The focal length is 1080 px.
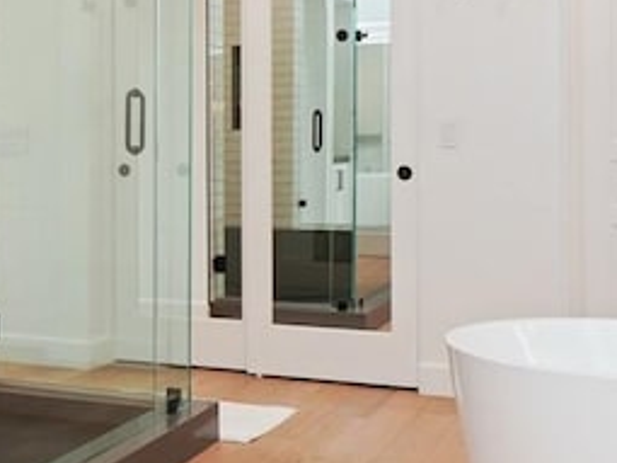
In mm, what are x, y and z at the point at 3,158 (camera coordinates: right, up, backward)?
(-854, 203, -2944)

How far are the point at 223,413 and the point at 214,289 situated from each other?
0.92 metres

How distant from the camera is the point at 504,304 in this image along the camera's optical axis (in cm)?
445

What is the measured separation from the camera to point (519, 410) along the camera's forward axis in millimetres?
2149

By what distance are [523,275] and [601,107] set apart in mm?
716

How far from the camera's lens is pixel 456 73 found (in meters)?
4.45

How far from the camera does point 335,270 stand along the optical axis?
4733 mm

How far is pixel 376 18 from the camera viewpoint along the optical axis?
459 centimetres

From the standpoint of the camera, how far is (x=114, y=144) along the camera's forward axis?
334 cm

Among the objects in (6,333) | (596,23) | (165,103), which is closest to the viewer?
(6,333)

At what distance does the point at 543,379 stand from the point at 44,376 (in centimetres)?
155

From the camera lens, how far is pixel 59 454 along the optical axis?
2839 millimetres

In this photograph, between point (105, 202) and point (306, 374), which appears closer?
point (105, 202)

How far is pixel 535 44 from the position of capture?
4.35m

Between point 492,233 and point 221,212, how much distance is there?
118cm

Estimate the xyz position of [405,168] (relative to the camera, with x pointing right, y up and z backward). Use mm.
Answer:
(395, 263, -4568)

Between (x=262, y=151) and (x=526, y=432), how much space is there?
9.14 ft

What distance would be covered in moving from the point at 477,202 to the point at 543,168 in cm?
29

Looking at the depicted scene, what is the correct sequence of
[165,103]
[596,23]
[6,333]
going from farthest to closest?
[596,23], [165,103], [6,333]

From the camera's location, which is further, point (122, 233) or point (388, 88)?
point (388, 88)

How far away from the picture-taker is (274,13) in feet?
15.5

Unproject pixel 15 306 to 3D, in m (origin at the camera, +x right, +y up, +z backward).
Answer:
(-0.84, -0.22, -3.01)
